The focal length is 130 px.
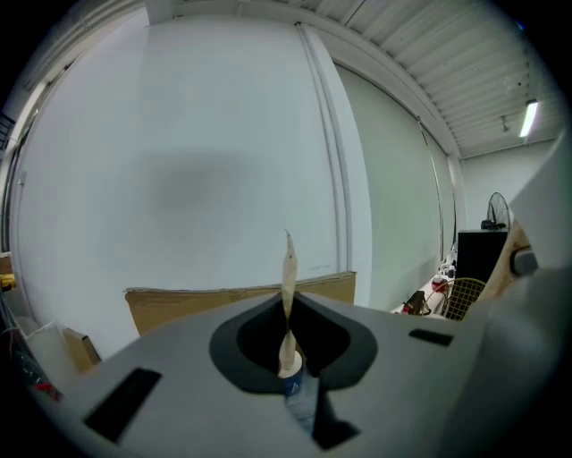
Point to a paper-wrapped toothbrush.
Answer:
[288,296]

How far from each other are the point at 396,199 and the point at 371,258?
656 millimetres

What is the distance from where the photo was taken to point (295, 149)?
13.28 inches

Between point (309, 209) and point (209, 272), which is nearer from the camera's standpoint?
point (209, 272)

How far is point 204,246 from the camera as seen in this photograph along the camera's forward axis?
0.270 m

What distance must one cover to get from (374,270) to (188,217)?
83.7 centimetres

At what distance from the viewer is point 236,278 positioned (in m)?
0.289

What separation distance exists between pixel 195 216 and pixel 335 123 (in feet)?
1.609

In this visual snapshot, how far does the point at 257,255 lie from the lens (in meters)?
0.306

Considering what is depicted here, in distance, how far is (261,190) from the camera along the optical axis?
0.310 m

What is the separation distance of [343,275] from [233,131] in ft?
1.568

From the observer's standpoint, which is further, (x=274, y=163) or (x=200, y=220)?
(x=274, y=163)

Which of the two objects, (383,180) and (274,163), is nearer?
(274,163)

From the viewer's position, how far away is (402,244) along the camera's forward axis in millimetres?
747

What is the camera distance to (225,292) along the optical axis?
26.2 centimetres

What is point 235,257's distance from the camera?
0.952 feet

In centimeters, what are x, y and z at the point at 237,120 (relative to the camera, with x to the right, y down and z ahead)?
(-13.2, -28.7, 28.9)

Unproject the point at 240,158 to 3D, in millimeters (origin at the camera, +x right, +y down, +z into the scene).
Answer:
(-111, -168, 295)
